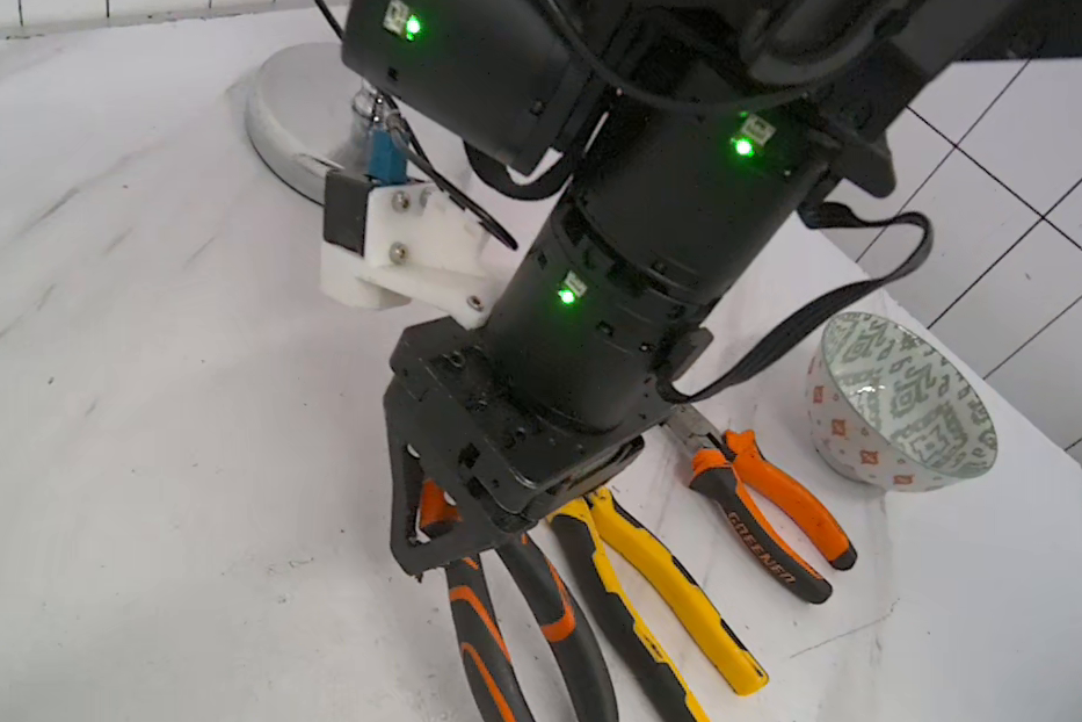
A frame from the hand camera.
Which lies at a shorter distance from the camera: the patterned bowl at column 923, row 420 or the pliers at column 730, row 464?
pliers
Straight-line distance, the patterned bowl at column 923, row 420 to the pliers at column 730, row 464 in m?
0.169
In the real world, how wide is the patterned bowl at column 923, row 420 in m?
0.125
